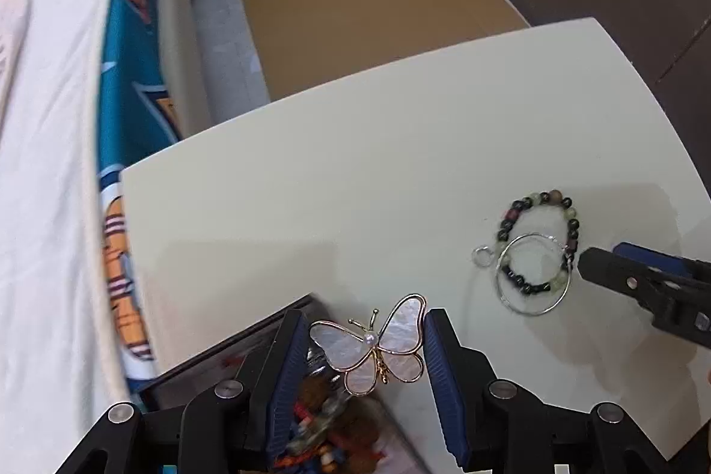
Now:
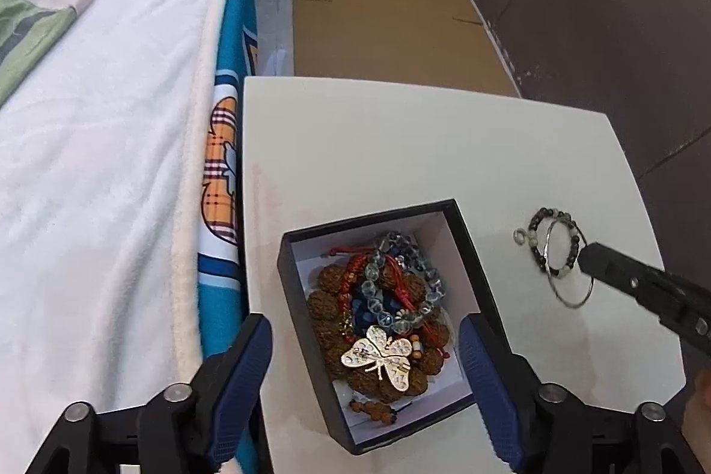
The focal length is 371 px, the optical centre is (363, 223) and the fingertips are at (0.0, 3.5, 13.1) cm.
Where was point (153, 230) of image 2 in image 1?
[86, 368]
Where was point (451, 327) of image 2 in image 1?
[380, 418]
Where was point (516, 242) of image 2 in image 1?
[480, 265]
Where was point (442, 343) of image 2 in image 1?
[370, 442]
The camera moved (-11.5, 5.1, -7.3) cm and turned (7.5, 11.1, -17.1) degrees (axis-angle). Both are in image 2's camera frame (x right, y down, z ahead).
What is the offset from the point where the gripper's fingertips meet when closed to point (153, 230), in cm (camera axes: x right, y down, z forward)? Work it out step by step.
In image 1: (86, 368)
Lens distortion: too large to triangulate
Depth by eye ~ 21.2 cm
Right of the camera ~ -13.5 cm
Down from the camera ~ 0.5 cm
Offset = (right, down, depth) - fingertips = (-13.5, 0.5, 21.2) - (0.0, 3.5, 13.1) = (-13.5, -3.0, 8.1) cm
Would the fingertips close on that exact spot? no
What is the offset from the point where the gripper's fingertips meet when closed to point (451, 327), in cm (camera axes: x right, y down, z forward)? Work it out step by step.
In image 1: (380, 418)
Lens distortion: large, but it mostly cancels out here
Without the rotation = (380, 418) rotated by (-7.5, -11.1, 17.1) degrees = (234, 475)
Shift in x = 234 - 451 = -217 px
Pixels from centre = 234 - 363 = -129 px
Depth = (focal length * move right - pixels from centre * move ahead) / shift = (371 * (-11.5) - (-129) * (-7.3)) / (-217) = (-4266.5 - 941.7) / (-217) = -5208.2 / (-217) = 24.0 cm
Right of the camera ~ 6.0 cm
Down from the camera ~ 7.1 cm
Offset = (right, down, depth) - fingertips = (6.0, 7.1, 24.0) - (0.0, 3.5, 13.1) = (6.0, 3.6, 10.9) cm
Would the fingertips close on that exact spot? no
